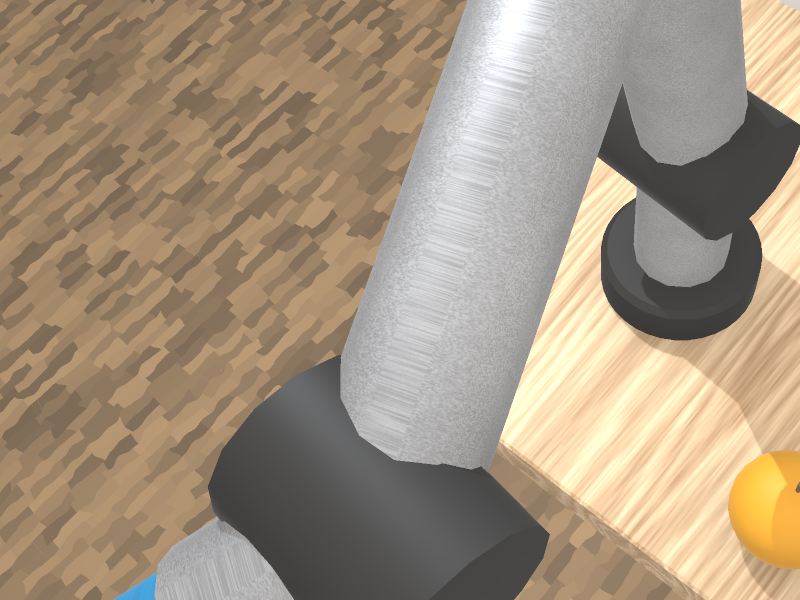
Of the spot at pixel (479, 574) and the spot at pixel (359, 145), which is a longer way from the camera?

the spot at pixel (359, 145)

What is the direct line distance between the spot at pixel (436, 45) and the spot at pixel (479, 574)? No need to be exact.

172 cm

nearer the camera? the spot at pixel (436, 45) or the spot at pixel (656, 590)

the spot at pixel (656, 590)

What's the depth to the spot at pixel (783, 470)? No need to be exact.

58 cm

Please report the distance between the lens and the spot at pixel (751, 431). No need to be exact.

66 cm

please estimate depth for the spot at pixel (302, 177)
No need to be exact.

185 cm

